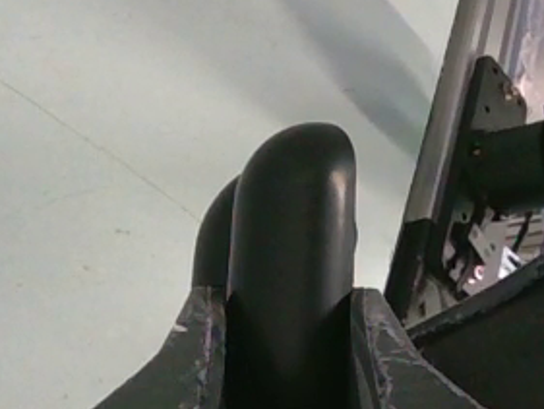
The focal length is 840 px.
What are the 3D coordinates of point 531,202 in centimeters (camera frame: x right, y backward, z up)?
(18.2, -57.6, 0.1)

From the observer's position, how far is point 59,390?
1.171ft

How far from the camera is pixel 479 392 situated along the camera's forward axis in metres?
0.14

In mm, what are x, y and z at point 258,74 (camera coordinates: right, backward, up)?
(-7, -478, 74)

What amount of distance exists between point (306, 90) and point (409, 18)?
0.14 m

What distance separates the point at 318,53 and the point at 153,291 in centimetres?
20.0

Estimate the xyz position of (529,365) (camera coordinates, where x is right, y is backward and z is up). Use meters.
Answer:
(0.043, -0.139, -0.027)

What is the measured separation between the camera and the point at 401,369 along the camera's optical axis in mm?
104

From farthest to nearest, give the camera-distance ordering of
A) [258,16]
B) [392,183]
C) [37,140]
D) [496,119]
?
1. [496,119]
2. [392,183]
3. [258,16]
4. [37,140]

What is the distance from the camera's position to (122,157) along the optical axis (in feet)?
1.31

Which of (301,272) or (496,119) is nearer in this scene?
(301,272)

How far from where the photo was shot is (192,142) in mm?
434

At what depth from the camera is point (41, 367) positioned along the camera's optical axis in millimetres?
353

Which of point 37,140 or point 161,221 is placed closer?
point 37,140

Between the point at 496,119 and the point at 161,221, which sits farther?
the point at 496,119

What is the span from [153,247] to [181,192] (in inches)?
1.32

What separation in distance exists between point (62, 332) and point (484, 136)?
0.36 meters

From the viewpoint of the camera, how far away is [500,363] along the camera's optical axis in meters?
0.14

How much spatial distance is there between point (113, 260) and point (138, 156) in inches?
2.11

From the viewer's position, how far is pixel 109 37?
40.7cm

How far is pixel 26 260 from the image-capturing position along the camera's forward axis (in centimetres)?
35.6

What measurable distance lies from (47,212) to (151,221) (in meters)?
0.06

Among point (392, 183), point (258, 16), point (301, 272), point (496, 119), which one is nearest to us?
point (301, 272)
